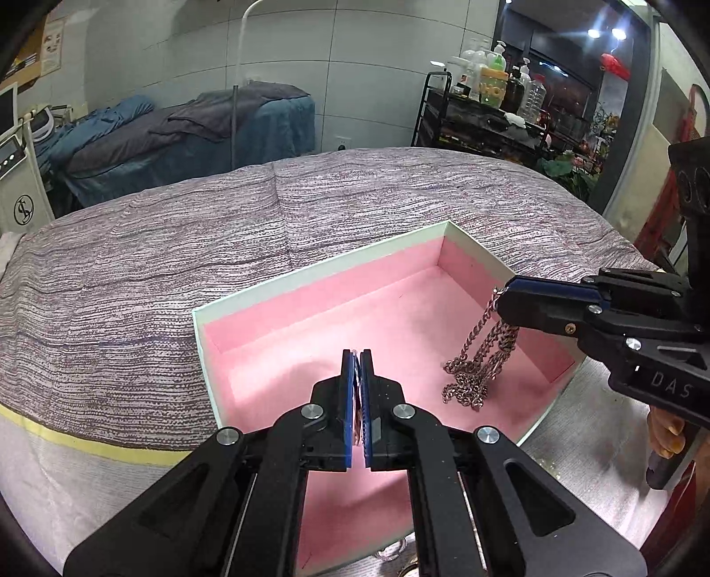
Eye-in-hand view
Find the depth of pixel (329,106).
A: 31 centimeters
B: 114 centimeters
C: 16 centimeters
D: 59 centimeters
B
Pixel (312,382) — depth?
A: 4 centimeters
B: 6 centimeters
C: 10 centimeters
D: 16 centimeters
D
Estimate the distance from the camera to pixel (526,157).
A: 94 centimeters
B: 66 centimeters
B
